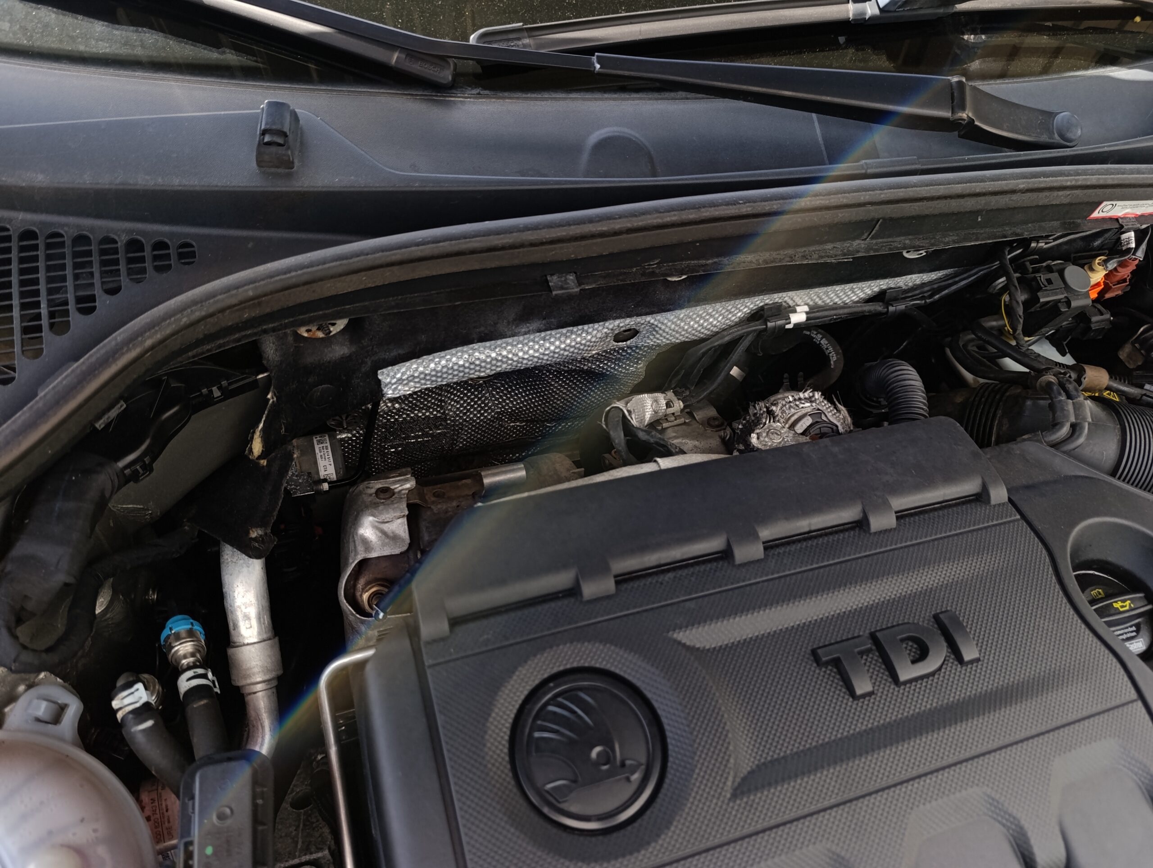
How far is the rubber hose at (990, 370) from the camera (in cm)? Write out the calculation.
Edge pixels: (945, 344), (1029, 387)
True size: about 8.1 cm
Size in the image = sqrt((1029 - 945)^2 + (387 - 344)^2) = 94 px
Focal length: about 770 px
Distance = focal length * true size / size in the image = 770 * 8.1 / 94 = 66.4 cm
